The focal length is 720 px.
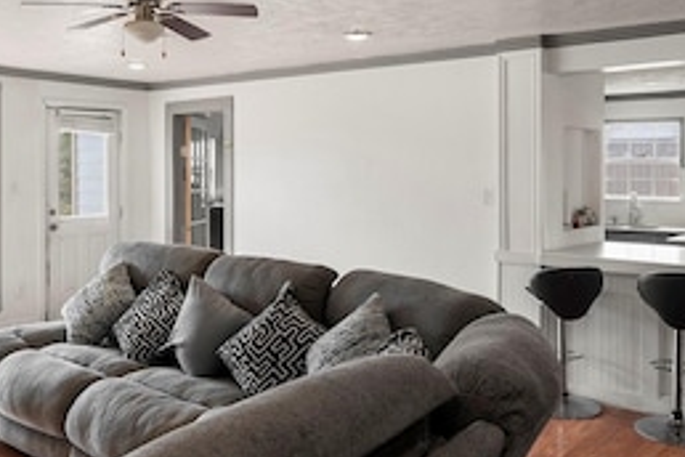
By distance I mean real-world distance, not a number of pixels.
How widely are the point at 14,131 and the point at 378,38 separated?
11.8ft

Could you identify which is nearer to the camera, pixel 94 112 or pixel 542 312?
pixel 542 312

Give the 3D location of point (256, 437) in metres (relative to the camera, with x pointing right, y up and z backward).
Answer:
(-0.14, -0.34, -1.24)

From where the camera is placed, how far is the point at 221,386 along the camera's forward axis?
345 centimetres

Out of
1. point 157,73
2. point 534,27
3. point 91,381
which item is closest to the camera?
point 91,381

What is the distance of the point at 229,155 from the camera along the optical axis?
689cm

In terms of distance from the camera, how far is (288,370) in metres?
3.38

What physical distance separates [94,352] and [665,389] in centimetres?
335

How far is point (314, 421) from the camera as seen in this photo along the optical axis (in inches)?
53.2

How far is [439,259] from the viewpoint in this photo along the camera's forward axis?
5.54 m

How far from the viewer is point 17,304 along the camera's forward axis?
6.68 metres

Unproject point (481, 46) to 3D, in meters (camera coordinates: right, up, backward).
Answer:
(1.02, 1.33, -5.14)

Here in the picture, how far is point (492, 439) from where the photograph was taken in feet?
5.89

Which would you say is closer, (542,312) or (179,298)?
(179,298)

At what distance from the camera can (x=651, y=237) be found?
277 inches

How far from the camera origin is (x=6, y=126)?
6.45m

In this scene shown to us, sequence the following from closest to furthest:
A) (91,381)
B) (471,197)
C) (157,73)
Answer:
(91,381) < (471,197) < (157,73)

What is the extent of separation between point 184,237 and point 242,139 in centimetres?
158

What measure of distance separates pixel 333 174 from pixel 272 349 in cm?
293

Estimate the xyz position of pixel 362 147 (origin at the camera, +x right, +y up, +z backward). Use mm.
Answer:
(170, 689, -5954)

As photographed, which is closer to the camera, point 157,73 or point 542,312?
point 542,312

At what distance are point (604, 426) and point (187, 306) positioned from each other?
97.9 inches

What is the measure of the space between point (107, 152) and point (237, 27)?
3354 mm
